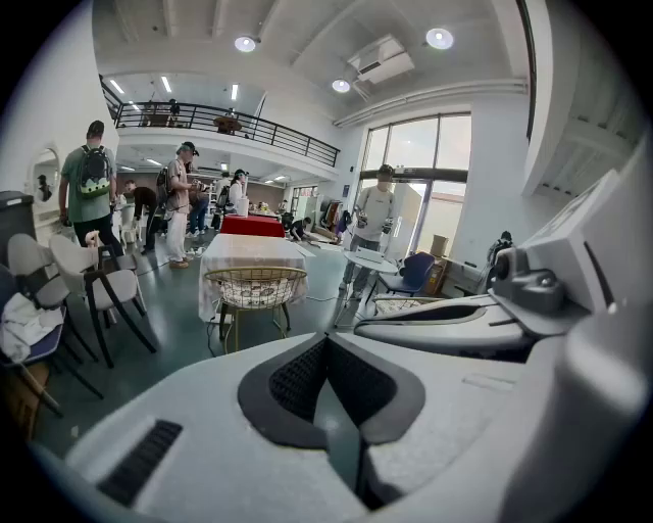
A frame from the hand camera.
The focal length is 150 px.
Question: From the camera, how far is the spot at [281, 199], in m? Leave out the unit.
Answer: 6.55

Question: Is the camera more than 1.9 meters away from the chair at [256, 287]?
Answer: No.

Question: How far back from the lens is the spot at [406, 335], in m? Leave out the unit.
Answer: 0.07

